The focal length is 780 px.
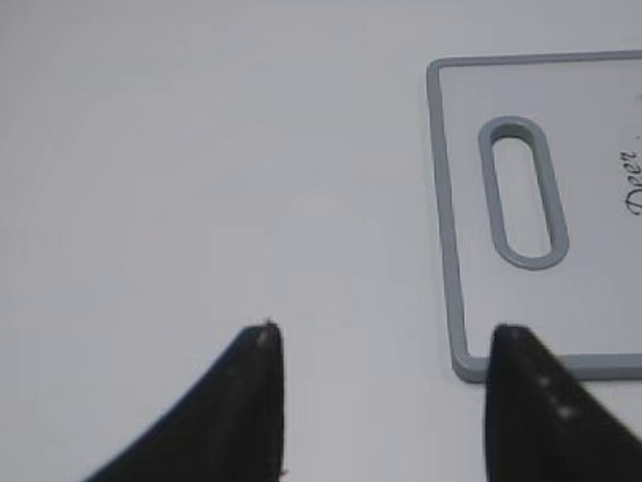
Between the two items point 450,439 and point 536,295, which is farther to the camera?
point 536,295

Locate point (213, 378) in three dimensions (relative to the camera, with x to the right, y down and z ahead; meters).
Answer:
(-0.013, 0.017, 0.101)

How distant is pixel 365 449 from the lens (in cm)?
36.0

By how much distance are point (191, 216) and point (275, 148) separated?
0.068m

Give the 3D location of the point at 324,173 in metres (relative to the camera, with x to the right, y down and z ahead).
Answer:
(0.002, -0.040, 0.461)

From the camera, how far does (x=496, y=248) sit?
0.410 metres

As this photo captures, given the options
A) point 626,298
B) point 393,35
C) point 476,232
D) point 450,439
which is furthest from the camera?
point 393,35

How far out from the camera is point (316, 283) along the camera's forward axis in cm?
41.6

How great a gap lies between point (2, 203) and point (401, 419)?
0.885 ft

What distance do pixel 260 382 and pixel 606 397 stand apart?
0.302 meters

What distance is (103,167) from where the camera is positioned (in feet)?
1.586

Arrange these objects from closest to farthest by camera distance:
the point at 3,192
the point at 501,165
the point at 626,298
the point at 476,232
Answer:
the point at 626,298 < the point at 476,232 < the point at 501,165 < the point at 3,192

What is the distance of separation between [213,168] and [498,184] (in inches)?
6.71

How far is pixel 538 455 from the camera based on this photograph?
0.091 metres

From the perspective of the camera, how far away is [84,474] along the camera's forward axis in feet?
1.207

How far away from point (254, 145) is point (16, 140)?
153 millimetres

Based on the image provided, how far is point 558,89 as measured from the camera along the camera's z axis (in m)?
0.476

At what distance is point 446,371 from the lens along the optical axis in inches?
14.90

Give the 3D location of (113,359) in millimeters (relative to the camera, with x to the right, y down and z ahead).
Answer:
(-103, 58, 402)

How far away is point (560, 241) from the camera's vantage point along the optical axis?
0.408 metres

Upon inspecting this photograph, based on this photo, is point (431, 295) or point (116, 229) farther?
point (116, 229)

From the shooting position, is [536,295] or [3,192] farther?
[3,192]

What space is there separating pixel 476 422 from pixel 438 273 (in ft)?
0.271
